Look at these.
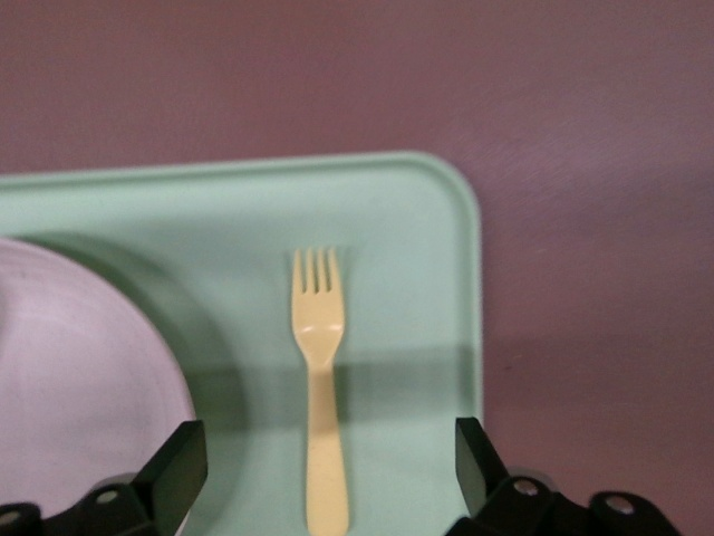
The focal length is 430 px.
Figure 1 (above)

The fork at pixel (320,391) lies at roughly 220 millimetres from the camera.
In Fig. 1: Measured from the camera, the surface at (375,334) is 217 millimetres away.
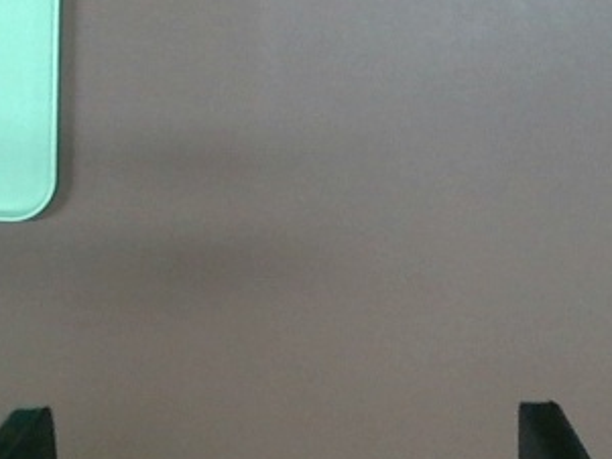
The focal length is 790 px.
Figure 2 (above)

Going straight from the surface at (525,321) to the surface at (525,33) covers 230 millimetres.
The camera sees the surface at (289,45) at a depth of 598 millimetres.
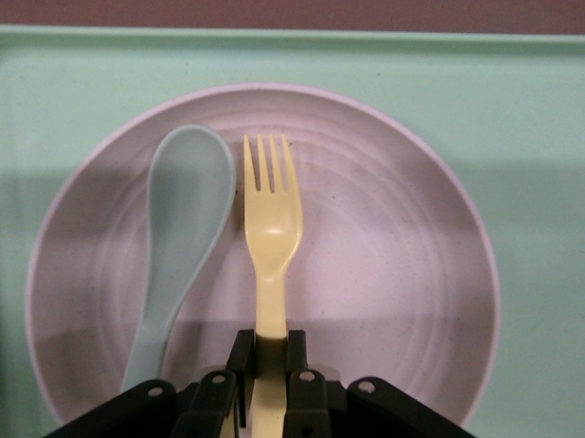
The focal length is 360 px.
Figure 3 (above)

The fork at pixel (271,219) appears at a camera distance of 158 millimetres.
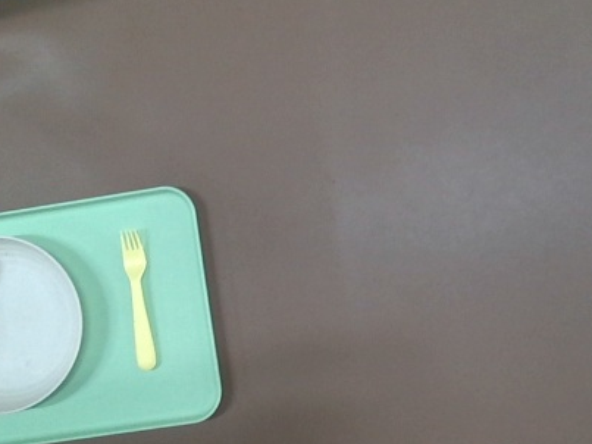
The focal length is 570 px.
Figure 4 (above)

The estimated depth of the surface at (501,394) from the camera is 593 millimetres.
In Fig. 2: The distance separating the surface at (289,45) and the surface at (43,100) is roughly 196 millimetres.
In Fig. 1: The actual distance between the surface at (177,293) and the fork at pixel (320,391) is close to 88 millimetres.
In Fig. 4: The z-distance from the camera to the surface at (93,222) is 677 millimetres.
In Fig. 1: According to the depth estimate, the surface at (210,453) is 228 millimetres from the camera.
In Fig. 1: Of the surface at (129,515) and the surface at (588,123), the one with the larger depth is the surface at (588,123).
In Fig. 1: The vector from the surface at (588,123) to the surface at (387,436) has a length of 183 millimetres.
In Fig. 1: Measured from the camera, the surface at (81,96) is 210 millimetres away.
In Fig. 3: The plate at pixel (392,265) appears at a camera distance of 173 millimetres.
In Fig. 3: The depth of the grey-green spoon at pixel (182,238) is 157 millimetres.
